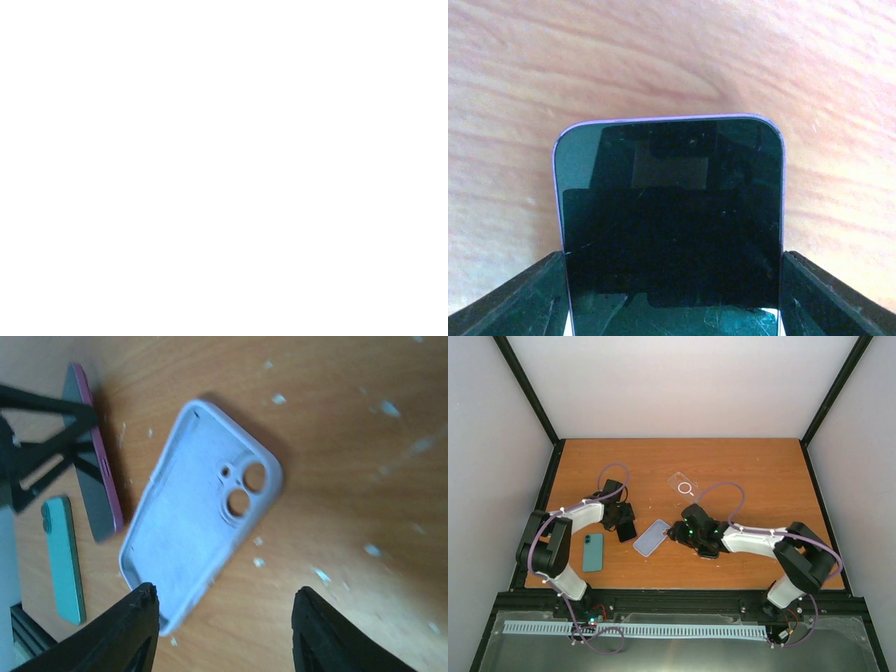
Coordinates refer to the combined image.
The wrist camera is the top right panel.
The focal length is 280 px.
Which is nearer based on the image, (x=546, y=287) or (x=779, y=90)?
(x=546, y=287)

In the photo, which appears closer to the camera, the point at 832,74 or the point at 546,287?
the point at 546,287

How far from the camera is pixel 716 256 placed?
8.9 cm

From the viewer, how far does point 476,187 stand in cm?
8.9

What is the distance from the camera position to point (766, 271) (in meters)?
0.090

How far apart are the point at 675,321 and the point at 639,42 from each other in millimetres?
95

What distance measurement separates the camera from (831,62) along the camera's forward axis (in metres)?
0.106

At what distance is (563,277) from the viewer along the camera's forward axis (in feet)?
0.294

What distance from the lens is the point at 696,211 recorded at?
0.087 meters

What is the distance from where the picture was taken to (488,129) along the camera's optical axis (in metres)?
0.087

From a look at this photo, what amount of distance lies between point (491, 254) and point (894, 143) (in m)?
0.164

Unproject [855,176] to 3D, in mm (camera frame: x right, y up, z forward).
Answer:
(79, -3, 115)

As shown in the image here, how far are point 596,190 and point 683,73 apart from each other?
5.0 centimetres

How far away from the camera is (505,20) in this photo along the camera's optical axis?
0.275 ft

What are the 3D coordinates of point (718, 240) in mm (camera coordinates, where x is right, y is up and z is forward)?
(16, -23, 88)

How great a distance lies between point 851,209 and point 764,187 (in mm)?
59
